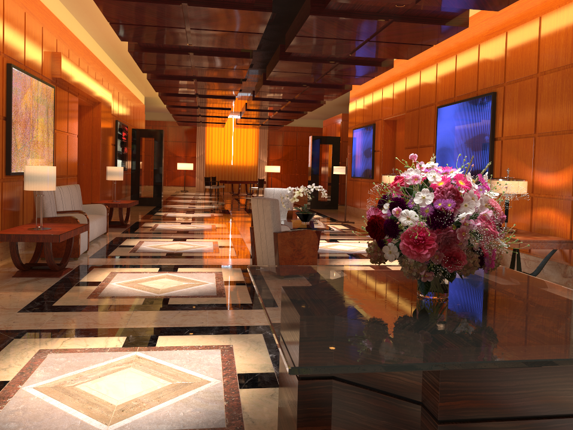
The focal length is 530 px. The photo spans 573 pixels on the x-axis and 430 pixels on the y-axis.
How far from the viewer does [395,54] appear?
8.71 metres

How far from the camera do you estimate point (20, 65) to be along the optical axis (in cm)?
738

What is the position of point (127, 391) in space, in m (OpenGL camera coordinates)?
(-0.92, -1.02, -3.13)

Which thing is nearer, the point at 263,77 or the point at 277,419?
the point at 277,419

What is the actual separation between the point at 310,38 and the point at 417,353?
22.5 ft

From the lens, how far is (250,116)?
1997 centimetres

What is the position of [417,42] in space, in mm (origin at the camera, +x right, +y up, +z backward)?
(1961, 2592, -7821)

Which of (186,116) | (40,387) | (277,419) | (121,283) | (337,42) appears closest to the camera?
(277,419)

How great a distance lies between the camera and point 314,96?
13966mm

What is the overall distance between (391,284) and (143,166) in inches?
797

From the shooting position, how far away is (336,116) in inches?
817

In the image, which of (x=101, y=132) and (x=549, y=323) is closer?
(x=549, y=323)

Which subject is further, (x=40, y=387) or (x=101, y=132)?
(x=101, y=132)

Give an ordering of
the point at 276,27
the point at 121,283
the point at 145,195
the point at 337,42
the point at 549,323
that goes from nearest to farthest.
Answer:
the point at 549,323, the point at 121,283, the point at 337,42, the point at 276,27, the point at 145,195

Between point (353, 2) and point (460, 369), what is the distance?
5642mm

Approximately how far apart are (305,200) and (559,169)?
17.2 meters

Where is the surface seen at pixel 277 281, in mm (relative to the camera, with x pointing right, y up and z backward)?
(-43, -333, -2686)

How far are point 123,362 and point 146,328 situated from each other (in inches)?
30.2

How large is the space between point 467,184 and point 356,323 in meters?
0.76

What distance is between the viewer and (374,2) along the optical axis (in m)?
6.32

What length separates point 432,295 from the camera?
2.39 metres

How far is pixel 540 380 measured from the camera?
71.5 inches

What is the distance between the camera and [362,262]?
7.73 m
